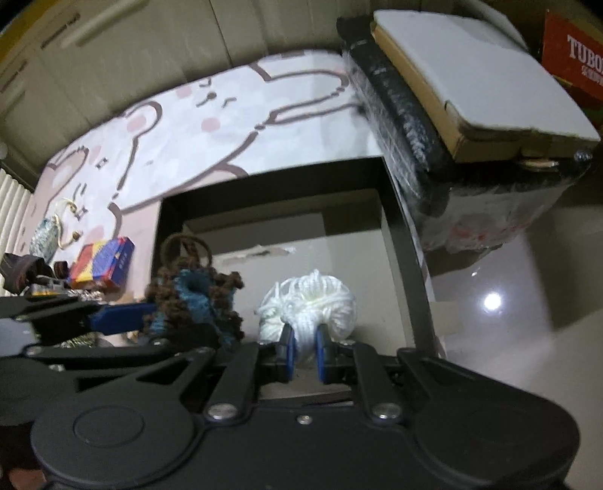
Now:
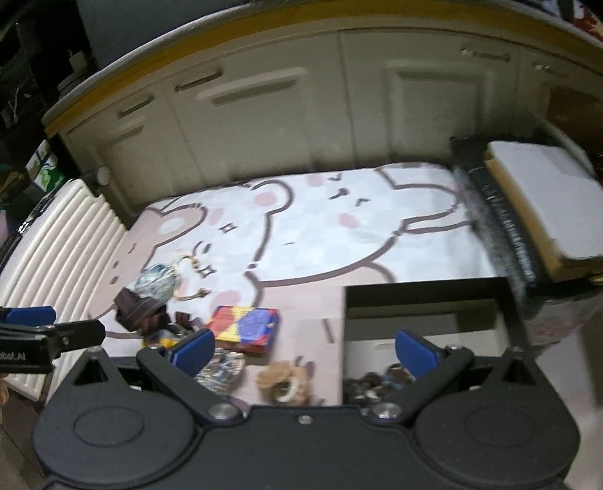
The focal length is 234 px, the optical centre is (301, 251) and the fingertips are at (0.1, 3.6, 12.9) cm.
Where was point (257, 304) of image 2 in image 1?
[116, 235]
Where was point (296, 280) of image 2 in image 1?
[150, 201]
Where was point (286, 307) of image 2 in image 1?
[138, 232]
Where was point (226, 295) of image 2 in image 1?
[94, 232]
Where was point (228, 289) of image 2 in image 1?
[95, 226]
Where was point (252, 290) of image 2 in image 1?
[114, 221]
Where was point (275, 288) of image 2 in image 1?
[132, 214]
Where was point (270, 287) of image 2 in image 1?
[128, 214]
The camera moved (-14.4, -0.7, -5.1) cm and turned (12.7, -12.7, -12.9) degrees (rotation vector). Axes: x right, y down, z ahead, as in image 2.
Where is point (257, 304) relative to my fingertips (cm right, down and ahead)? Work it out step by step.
Same point in image 1: (116, 235)
Lens distortion: too large to triangulate
Depth by eye ~ 33.4 cm
Right of the camera ~ -6.6 cm
Down from the camera ~ 7.9 cm
From the fingertips = (right, down, depth) - fingertips = (-6.6, 7.9, 33.4) - (0.1, 3.6, 12.9) = (-6.7, 4.3, 20.5) cm
Between the fingers? no
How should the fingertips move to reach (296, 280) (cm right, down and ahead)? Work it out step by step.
Same point in image 1: (150, 201)
Lens distortion: too large to triangulate
Depth by eye ~ 35.7 cm
Right of the camera ~ -0.9 cm
Down from the camera ~ 4.5 cm
From the fingertips = (right, down, depth) - fingertips = (-0.9, 4.5, 35.7) - (0.1, 3.6, 12.9) = (-1.0, 0.9, 22.8) cm
Between the fingers? no
